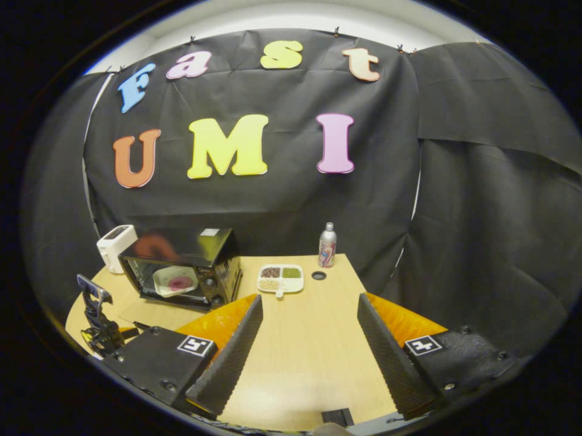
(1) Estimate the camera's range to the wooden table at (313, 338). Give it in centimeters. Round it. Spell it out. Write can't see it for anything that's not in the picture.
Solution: forty centimetres
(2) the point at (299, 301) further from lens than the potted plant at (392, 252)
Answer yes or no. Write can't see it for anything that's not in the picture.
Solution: can't see it
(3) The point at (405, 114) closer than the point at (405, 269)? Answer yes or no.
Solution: yes
